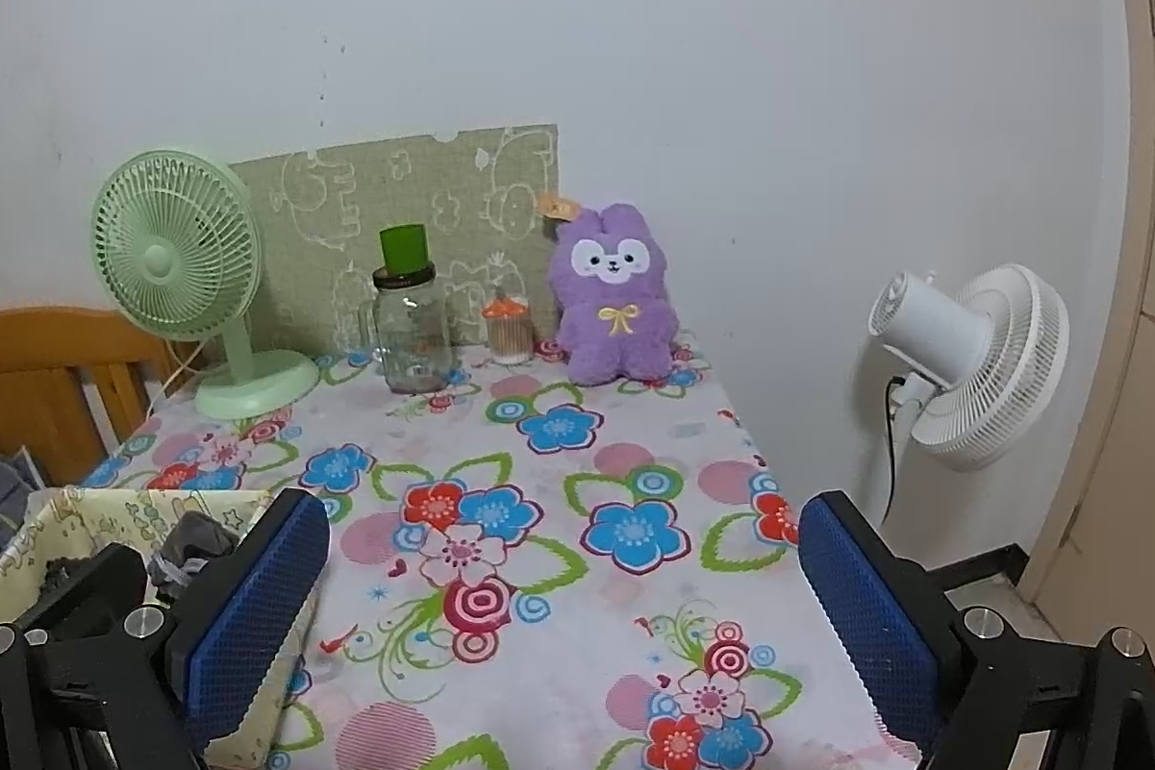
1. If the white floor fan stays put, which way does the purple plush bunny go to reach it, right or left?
right
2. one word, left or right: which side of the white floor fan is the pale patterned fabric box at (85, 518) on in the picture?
left
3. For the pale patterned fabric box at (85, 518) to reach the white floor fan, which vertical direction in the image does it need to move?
up
